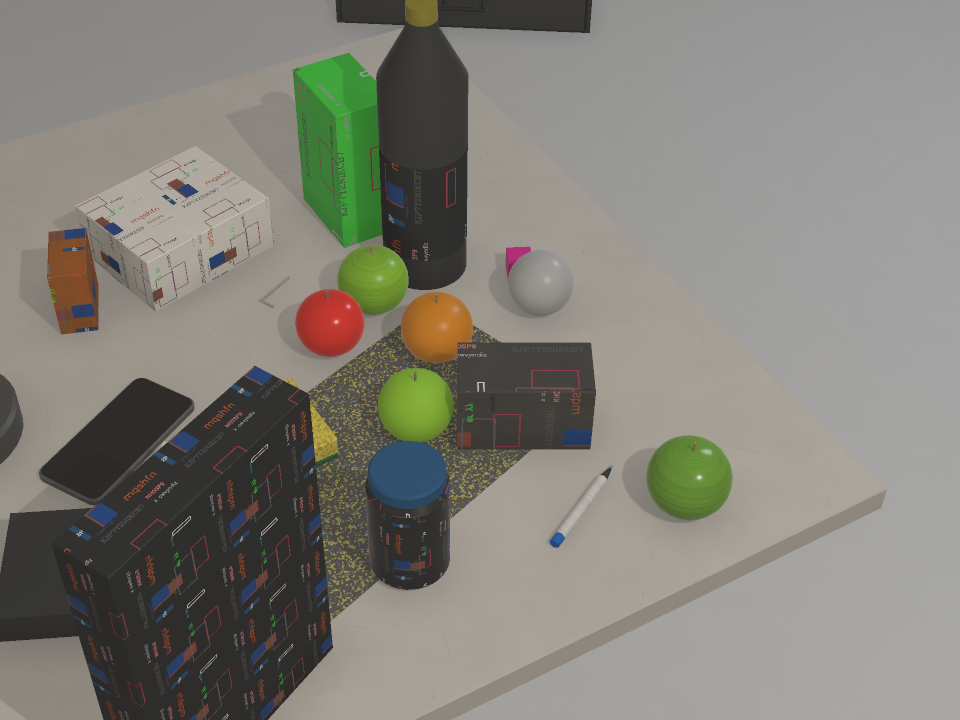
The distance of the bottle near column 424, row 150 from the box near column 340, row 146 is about 12 cm.
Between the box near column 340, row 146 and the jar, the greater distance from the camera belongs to the box.
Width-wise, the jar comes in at 7 cm.
